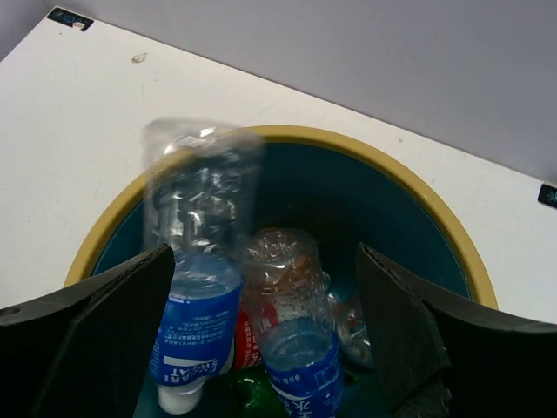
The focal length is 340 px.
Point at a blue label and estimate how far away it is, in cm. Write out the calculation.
Position in the image: (310, 391)
Endpoints: (280, 398), (342, 374)
Span in the image = √((342 − 280)² + (398 − 374)²) = 66 px
True span ≈ 5.4 cm
Depth = focal length × true span / span in the image = 340 × 5.4 / 66 = 27.8 cm
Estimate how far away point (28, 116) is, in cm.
62.1
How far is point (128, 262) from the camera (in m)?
0.117
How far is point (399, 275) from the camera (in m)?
0.105
